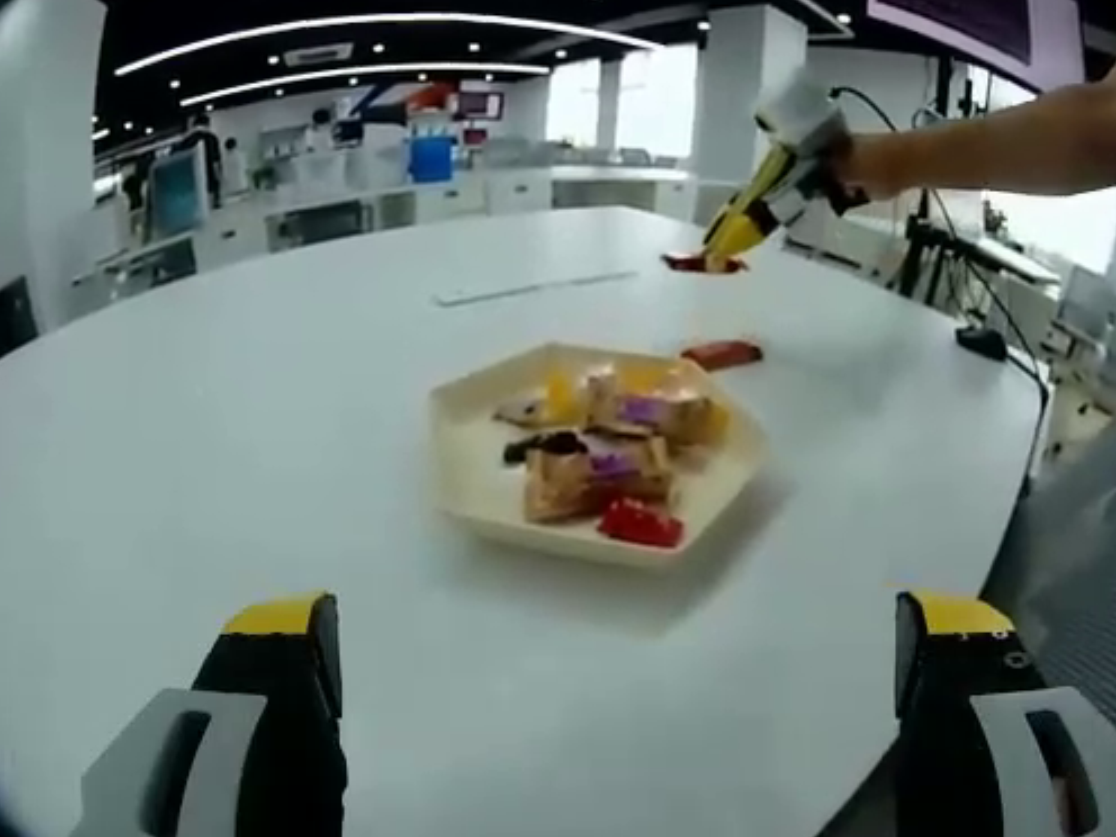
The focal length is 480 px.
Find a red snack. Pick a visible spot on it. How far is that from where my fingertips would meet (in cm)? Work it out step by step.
Where the fingertips would meet: at (604, 580), depth ≈ 12.4 cm
Red snack: at (631, 523), depth ≈ 23.0 cm
Forward = object depth − fingertip depth = 23.0 − 12.4 = 10.6 cm
Right of the fingertips ≈ 1.1 cm
Down from the fingertips ≈ 1.2 cm
Total distance = √(forward² + right² + down²) = √(10.6² + 1.1² + 1.2²) = 10.7 cm
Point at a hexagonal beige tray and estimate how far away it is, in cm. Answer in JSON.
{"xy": [482, 491], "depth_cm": 26.2}
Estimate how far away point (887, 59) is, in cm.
328.7
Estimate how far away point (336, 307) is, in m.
0.534
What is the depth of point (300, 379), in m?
0.368
